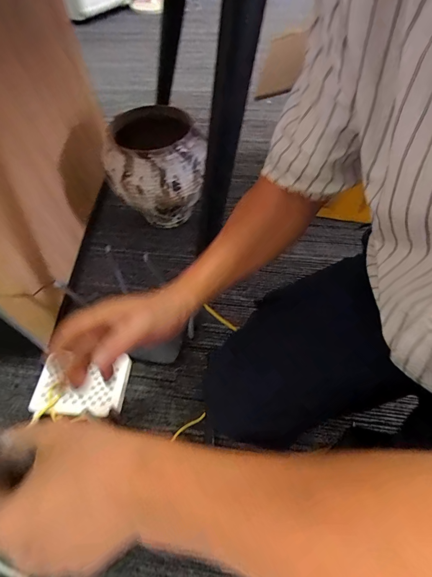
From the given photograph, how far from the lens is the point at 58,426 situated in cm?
22.4

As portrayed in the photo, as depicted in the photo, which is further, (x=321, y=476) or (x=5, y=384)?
(x=5, y=384)

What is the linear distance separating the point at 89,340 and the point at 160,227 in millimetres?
690

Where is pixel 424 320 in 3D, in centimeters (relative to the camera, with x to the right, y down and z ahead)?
(17.3, 2.6, 25.6)

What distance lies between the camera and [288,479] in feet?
0.54

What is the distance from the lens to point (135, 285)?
86.1 cm

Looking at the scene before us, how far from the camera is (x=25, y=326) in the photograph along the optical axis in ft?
2.28

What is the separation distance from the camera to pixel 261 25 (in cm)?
42.3

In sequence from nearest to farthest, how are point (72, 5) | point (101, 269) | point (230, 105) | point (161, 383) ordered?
point (230, 105)
point (161, 383)
point (101, 269)
point (72, 5)

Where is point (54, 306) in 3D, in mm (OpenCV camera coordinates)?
(-387, 44, 737)

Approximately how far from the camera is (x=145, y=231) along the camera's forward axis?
3.249 ft

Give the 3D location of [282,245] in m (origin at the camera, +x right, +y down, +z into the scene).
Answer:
(0.088, -0.057, 0.407)

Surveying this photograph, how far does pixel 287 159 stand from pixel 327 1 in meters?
0.14

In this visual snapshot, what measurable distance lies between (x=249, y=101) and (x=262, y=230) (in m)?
0.24

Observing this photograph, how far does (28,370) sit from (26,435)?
0.61 metres

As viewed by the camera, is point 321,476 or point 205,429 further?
point 205,429

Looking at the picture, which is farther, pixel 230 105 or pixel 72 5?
pixel 72 5

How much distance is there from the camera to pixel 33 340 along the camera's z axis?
2.372ft

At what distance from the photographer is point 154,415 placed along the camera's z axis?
66.7 centimetres

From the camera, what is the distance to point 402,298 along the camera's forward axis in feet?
0.97

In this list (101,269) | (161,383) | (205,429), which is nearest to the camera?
(205,429)

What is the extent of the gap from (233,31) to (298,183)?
23.3 cm

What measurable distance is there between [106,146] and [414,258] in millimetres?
744
